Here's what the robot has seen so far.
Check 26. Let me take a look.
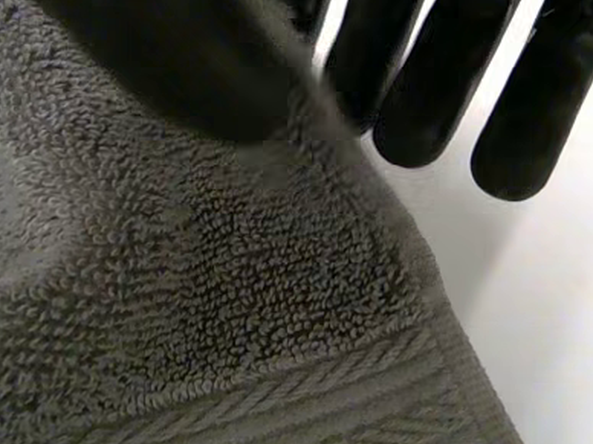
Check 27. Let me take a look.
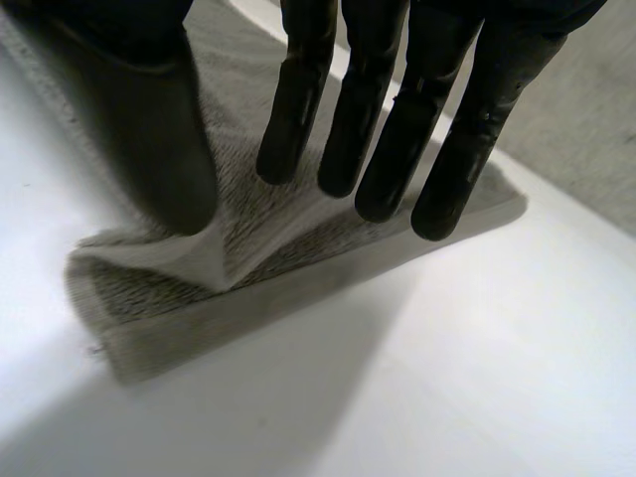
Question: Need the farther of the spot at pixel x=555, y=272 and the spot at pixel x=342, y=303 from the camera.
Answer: The spot at pixel x=555, y=272 is farther.

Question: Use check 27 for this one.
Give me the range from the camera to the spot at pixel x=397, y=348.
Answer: It's about 181 mm away.

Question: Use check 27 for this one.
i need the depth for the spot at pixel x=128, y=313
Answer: It's about 137 mm away.

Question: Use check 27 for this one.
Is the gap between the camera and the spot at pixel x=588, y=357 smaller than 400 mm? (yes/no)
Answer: yes

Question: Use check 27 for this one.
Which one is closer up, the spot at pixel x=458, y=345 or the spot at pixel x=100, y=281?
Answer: Pretty sure it's the spot at pixel x=100, y=281.

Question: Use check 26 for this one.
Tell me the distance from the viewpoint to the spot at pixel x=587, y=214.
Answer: 205 mm, roughly.

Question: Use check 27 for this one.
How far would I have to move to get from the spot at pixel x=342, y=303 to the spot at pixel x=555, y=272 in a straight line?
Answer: It's about 231 mm.

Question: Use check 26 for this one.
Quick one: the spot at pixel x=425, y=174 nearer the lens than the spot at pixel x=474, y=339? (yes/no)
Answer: no

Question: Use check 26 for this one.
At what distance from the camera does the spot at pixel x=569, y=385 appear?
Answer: Looks like 166 mm.

